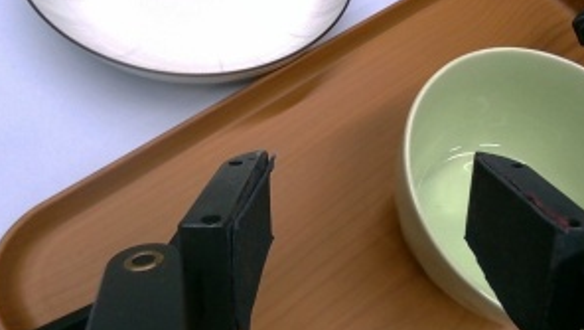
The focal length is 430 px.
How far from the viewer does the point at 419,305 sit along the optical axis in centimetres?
19.4

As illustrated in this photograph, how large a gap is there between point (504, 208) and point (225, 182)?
57 mm

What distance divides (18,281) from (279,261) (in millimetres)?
107

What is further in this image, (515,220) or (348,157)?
(348,157)

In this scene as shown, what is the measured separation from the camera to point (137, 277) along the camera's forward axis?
0.066 meters

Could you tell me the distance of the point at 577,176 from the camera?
7.92 inches

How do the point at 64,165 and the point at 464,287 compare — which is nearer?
the point at 464,287

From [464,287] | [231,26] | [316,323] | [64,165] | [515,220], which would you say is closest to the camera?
[515,220]

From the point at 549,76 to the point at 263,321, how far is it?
170mm

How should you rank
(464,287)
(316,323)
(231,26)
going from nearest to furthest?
(464,287)
(316,323)
(231,26)

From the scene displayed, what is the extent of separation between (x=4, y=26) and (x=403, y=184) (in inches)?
8.96

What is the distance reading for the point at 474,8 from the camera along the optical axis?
0.925ft

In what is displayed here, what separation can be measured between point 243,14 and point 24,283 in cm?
17.5

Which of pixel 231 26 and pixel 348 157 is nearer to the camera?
pixel 348 157

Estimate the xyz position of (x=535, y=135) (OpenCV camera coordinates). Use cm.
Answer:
(12.5, -1.5, 20.8)

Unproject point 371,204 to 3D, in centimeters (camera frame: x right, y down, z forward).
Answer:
(4.1, 2.0, 21.5)

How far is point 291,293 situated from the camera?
7.59 inches

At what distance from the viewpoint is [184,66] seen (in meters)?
0.233

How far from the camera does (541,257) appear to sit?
2.80 inches

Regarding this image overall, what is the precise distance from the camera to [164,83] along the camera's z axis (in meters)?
0.236

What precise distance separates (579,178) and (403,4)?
0.145 meters

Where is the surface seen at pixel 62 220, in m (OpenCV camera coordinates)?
(-0.101, 0.024, 0.197)

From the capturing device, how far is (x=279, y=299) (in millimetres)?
191
